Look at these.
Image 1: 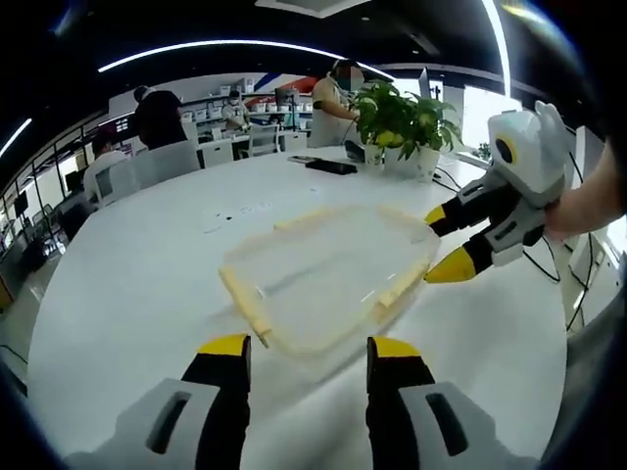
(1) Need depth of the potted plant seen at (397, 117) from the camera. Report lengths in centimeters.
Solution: 49.4 cm.
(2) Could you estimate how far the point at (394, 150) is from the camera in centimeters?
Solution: 57.0 cm.
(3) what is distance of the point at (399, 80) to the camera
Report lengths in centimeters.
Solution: 452.8 cm.
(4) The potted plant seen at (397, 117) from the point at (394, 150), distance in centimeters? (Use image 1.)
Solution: 10.9 cm.
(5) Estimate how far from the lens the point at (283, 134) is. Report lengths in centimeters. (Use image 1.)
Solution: 297.9 cm.
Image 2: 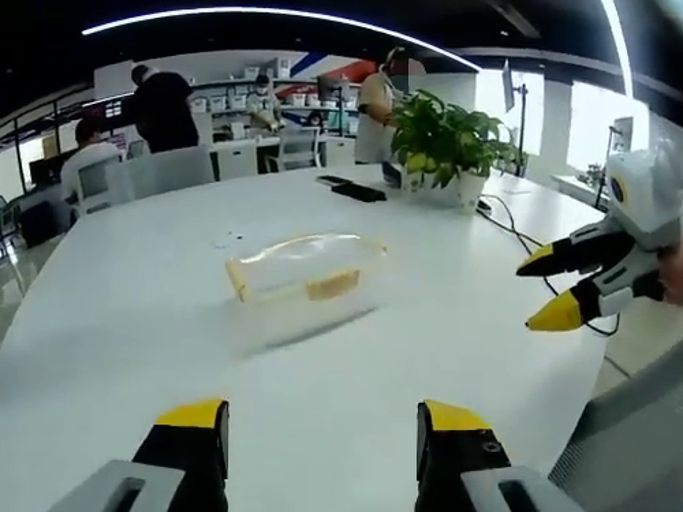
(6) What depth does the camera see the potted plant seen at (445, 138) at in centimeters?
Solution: 67.5 cm.
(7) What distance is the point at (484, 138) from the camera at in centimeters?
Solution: 63.7 cm.
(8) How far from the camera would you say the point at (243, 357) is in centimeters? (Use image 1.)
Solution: 8.2 cm.
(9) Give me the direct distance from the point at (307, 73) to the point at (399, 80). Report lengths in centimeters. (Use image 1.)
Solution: 286.9 cm.
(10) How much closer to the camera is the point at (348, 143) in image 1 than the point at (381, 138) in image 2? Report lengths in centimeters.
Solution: 84.2 cm.
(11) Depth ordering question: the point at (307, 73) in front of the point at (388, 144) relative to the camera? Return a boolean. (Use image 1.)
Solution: False
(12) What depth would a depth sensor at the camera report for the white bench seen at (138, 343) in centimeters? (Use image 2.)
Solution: 27.1 cm.
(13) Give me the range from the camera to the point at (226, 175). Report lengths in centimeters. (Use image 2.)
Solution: 283.7 cm.
